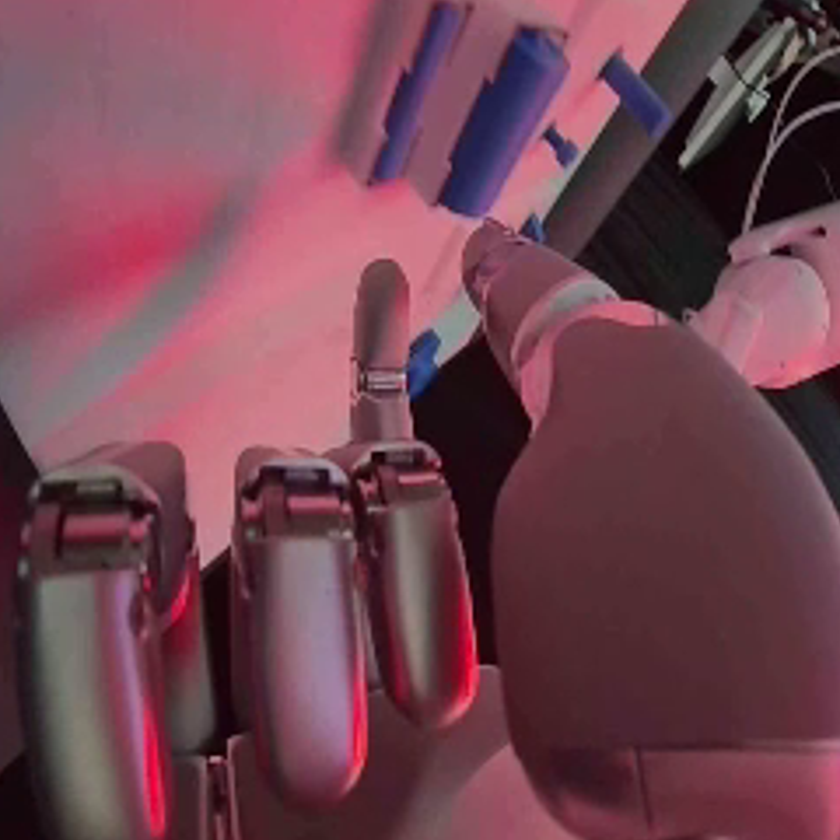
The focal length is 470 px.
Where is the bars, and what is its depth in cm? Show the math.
Position in the image: (495, 113)
Endpoints: (454, 212), (548, 36)
Span in pixels = √((548 - 454)² + (212 - 36)²) = 200 px
True span ≈ 6.0 cm
Distance from the camera = focal length · true span / span in pixels = 470 · 6.0 / 200 = 14.1 cm
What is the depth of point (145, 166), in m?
0.083
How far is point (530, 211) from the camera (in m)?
0.332
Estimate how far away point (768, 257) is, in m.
0.316
